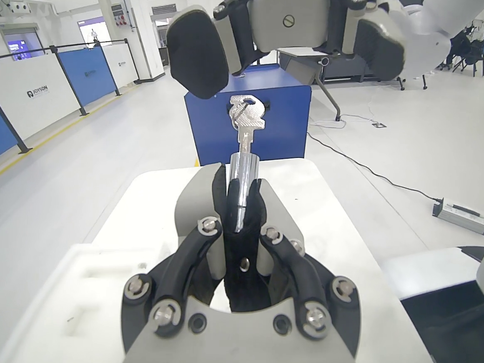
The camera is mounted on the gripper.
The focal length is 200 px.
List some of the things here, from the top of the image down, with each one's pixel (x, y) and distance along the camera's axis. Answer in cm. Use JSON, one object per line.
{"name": "white partition panel", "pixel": [118, 56], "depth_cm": 454.9}
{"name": "blue partition panel", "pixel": [87, 70], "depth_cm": 369.4}
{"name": "blue box", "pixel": [283, 136], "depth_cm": 70.8}

